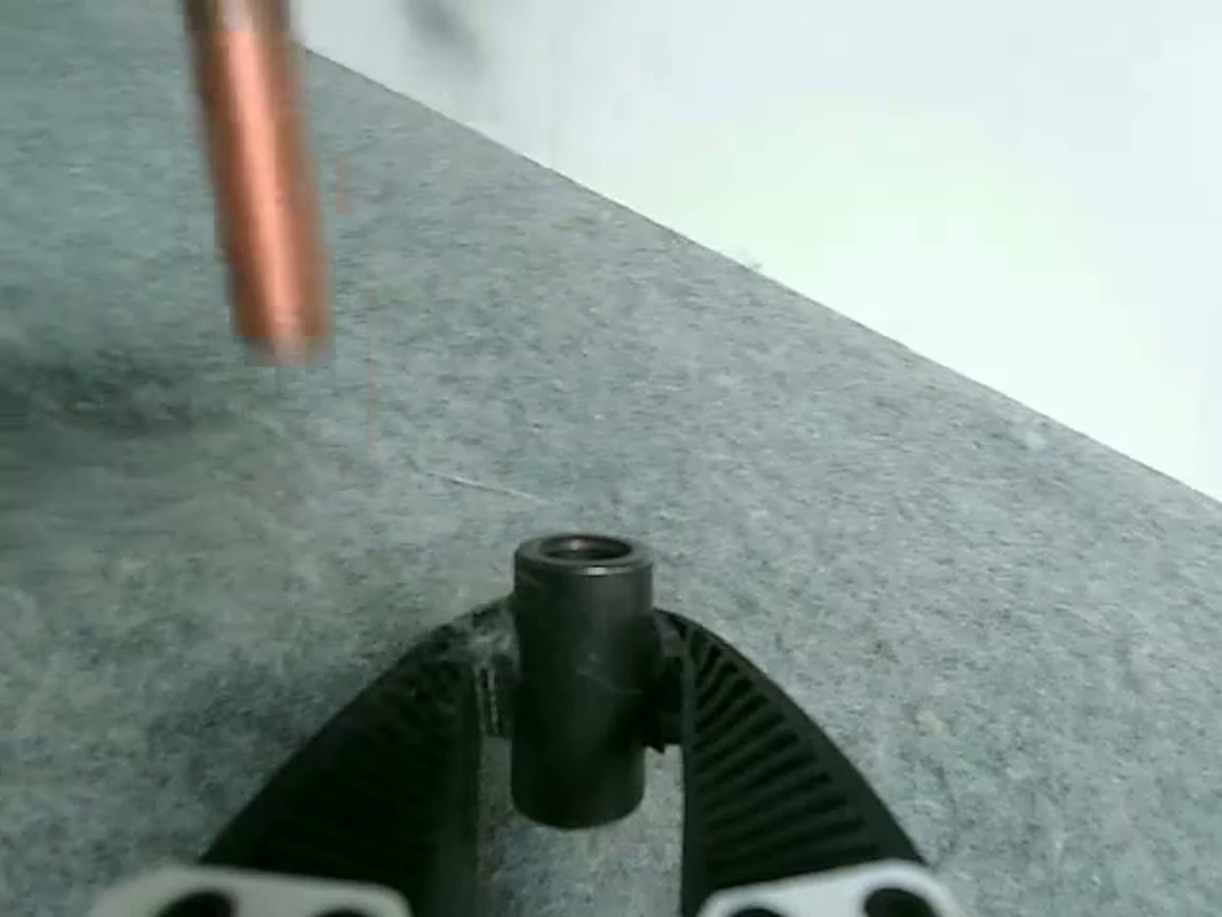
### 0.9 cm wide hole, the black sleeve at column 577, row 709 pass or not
no

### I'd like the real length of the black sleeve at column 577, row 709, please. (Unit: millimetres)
39 mm

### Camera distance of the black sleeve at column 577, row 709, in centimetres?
11.2 cm

